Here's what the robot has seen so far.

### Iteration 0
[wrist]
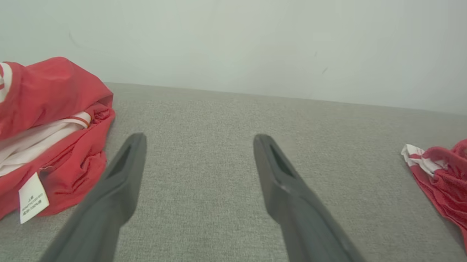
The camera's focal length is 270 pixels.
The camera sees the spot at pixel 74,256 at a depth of 5.5 centimetres.
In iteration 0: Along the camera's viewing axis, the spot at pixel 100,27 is 55.1 centimetres out.

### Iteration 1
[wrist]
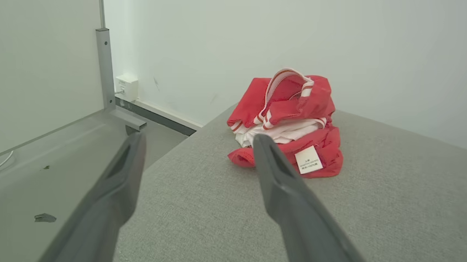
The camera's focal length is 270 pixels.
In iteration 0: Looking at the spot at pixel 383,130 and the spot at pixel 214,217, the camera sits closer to the spot at pixel 214,217.
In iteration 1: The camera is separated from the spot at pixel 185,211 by 29.7 centimetres.
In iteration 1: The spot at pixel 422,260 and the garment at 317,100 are 20.7 centimetres apart.
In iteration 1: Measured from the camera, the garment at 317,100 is 37.8 centimetres away.
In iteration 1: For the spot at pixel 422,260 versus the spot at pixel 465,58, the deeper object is the spot at pixel 465,58.
